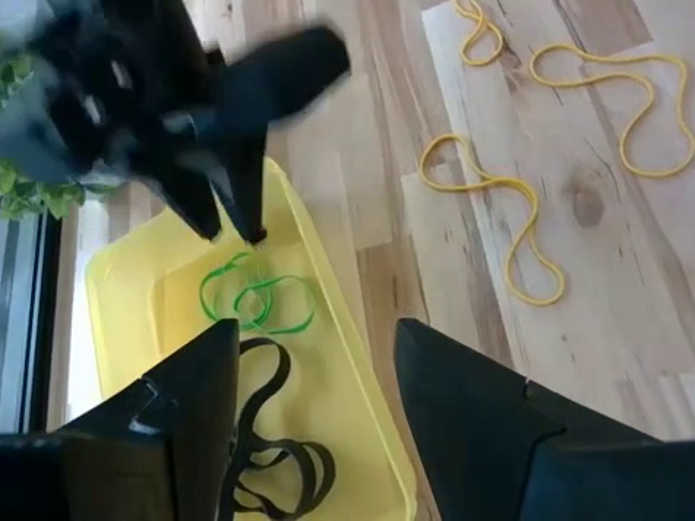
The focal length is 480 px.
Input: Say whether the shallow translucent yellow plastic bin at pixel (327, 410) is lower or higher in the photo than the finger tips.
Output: The shallow translucent yellow plastic bin at pixel (327, 410) is lower in the photo.
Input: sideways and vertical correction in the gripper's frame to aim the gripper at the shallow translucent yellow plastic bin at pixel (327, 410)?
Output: Shift 2.0 cm right and 15.7 cm down.
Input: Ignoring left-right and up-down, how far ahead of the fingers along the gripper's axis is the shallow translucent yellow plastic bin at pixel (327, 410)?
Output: 18.2 cm ahead.
